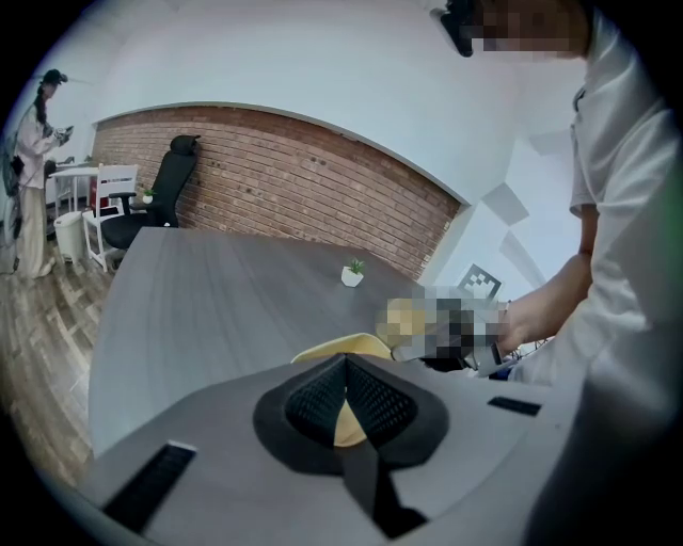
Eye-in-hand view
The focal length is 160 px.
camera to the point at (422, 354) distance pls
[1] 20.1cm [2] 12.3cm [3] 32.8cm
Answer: [1]
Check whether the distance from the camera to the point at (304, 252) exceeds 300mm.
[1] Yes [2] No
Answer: [1]
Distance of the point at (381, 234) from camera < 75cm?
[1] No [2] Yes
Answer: [1]
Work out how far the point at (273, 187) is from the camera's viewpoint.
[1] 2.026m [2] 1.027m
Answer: [2]
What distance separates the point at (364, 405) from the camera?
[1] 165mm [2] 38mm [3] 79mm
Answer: [3]
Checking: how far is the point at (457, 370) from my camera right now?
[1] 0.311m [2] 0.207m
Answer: [2]
